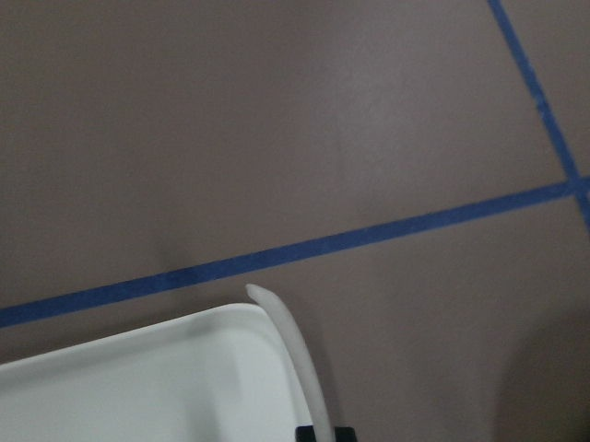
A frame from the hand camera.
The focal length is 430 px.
[request] Taking 40 centimeters as the threshold, is the spot at pixel (535, 397) beyond it from the camera?
[reply] nope
[request] Report the depth value at the spot at pixel (405, 161). (Unit: cm) Tell me briefly.
[reply] Roughly 26.3 centimeters.
[request] For this image, determine the depth of the spot at pixel (433, 62). (Unit: cm) Answer in a sentence.
[reply] Its depth is about 28.6 centimeters.
[request] Estimate depth: the spot at pixel (48, 180). (Unit: cm) Tell me briefly.
[reply] Somewhere near 23.8 centimeters.
[request] What depth does the camera see the spot at pixel (301, 213) at? (Unit: cm) Tell me briefly.
[reply] Looks like 24.7 centimeters.
